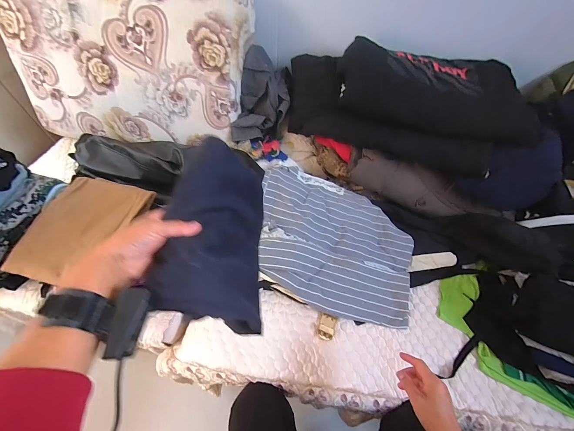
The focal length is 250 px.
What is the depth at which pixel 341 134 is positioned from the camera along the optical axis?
2.423 feet

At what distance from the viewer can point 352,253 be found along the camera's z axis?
27.18 inches

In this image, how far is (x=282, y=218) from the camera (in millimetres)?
713

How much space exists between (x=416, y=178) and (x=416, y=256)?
8.86 inches

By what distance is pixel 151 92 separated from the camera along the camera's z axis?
0.729m

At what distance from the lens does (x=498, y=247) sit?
0.669m

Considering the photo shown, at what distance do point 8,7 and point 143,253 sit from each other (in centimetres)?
93.7

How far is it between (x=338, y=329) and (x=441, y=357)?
25.0 centimetres

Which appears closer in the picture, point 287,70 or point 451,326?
point 451,326

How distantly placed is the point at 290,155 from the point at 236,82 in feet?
0.906

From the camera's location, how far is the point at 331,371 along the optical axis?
56.5cm

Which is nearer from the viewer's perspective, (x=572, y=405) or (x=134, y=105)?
(x=572, y=405)

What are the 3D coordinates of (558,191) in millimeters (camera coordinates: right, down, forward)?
(679, -60, 617)

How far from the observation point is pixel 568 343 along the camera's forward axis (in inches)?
21.49

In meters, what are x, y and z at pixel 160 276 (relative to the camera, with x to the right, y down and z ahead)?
(-0.149, 0.072, 0.289)

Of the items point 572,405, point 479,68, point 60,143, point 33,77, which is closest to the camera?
point 572,405

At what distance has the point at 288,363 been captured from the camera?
0.566m

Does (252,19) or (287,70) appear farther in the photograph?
(287,70)

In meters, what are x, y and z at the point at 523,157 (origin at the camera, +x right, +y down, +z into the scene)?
(0.596, -0.147, 0.621)

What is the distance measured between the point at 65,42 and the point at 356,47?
0.819 meters

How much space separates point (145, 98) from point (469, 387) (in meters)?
1.136

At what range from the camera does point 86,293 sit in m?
0.248

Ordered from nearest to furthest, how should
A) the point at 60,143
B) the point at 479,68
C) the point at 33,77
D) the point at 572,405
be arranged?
1. the point at 572,405
2. the point at 479,68
3. the point at 33,77
4. the point at 60,143
